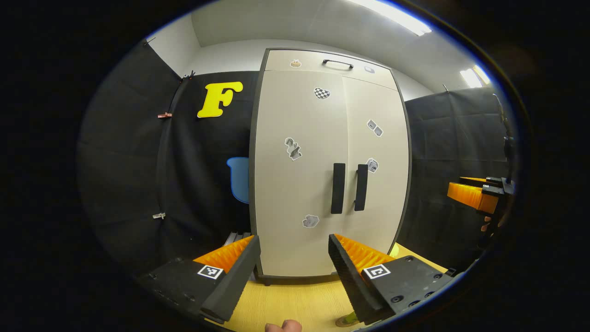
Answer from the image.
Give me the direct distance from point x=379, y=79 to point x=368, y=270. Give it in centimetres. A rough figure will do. 71 centimetres or so.
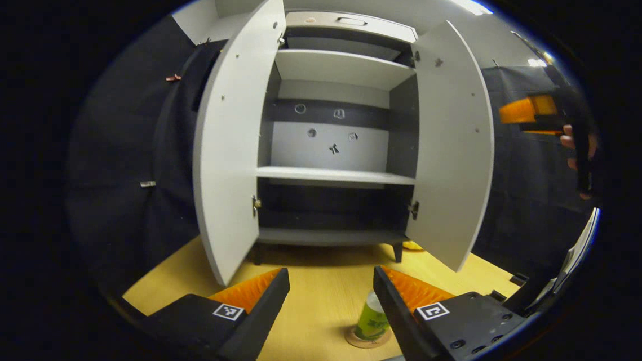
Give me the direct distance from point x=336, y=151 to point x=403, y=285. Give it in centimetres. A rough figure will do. 68 centimetres or so.
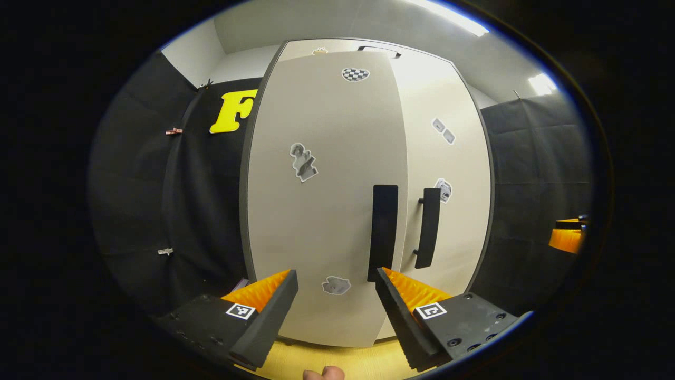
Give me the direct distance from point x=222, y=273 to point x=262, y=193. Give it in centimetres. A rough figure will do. 85 centimetres or so.
